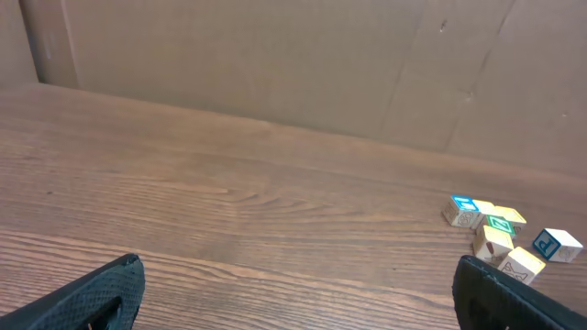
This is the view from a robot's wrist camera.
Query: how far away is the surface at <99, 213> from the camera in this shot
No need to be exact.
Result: 325 millimetres
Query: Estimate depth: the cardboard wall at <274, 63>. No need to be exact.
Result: 571 millimetres
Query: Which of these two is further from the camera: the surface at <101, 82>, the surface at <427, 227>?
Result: the surface at <101, 82>
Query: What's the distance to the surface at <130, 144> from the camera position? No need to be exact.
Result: 457 millimetres
